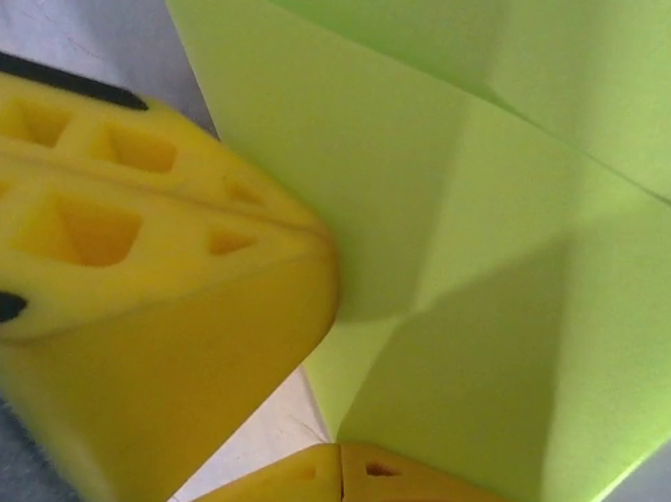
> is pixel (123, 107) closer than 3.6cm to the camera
No.
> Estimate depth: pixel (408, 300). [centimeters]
7.0cm.
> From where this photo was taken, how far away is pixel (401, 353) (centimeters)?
7.3cm.
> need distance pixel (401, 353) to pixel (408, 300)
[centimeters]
0.8cm.
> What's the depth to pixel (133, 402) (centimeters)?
5.1cm.
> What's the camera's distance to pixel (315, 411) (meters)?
0.095m.
